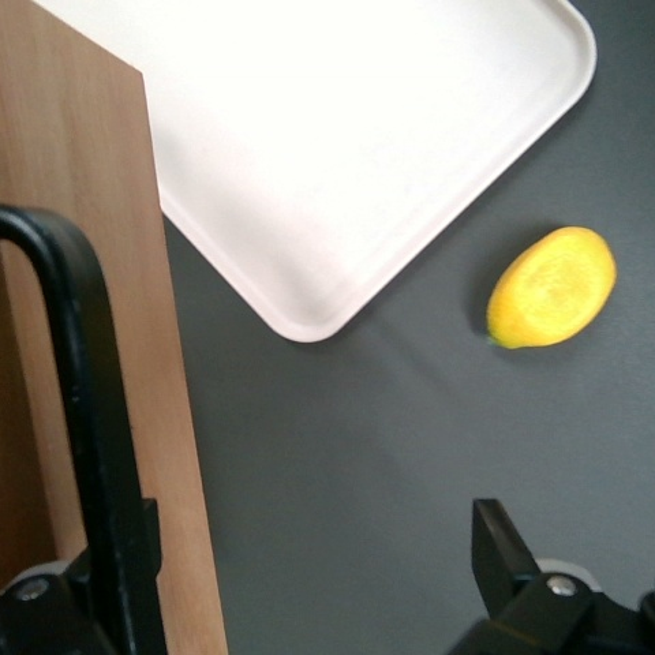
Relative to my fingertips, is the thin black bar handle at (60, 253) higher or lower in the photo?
higher
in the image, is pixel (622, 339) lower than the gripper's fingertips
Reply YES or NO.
NO
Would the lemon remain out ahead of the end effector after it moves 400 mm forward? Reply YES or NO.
NO
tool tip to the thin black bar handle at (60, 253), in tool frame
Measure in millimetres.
46 mm left; 74 mm up; 44 mm back
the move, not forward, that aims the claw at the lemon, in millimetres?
132 mm right; 58 mm up
